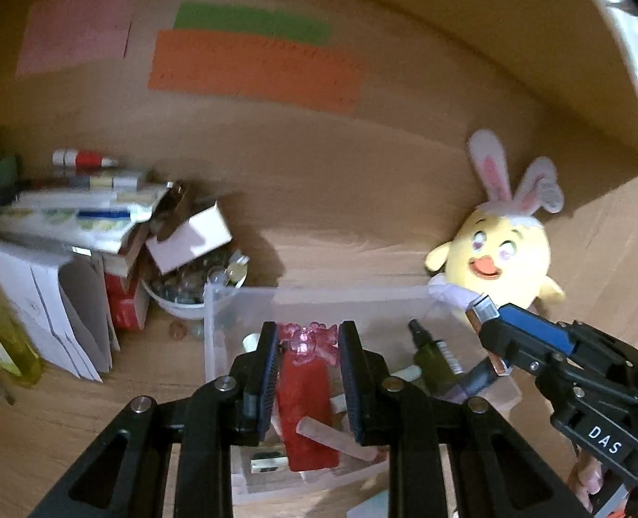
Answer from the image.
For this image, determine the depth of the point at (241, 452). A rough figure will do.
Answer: 179 millimeters
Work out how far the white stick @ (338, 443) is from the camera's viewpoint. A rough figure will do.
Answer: 181 millimeters
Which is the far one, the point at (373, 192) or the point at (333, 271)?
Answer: the point at (333, 271)
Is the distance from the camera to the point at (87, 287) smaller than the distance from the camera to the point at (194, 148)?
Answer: yes
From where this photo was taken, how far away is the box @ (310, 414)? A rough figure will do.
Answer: 196 millimeters
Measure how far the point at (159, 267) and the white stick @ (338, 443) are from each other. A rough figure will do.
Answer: 208 millimeters
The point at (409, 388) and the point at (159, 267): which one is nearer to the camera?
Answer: the point at (409, 388)
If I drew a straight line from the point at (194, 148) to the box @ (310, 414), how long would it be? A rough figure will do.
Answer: 264 millimeters
